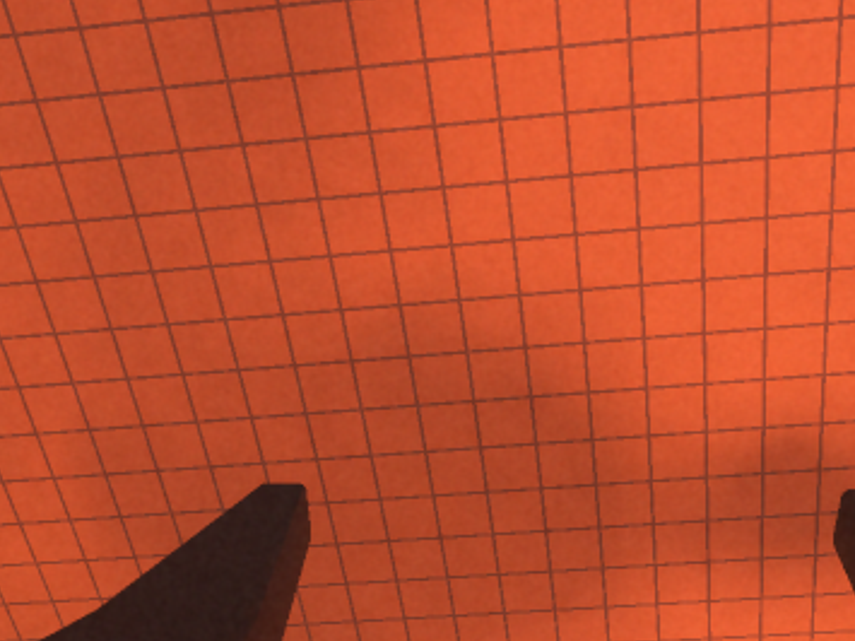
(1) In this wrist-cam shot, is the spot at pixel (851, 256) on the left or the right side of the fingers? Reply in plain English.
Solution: That's right.
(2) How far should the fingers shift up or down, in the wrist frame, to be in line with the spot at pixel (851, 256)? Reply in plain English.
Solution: Should be 31 mm up.
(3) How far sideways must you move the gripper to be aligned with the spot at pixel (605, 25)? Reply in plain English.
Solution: Just about 4 mm to the right.
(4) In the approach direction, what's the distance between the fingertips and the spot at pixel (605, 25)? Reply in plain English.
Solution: Still 19 mm.
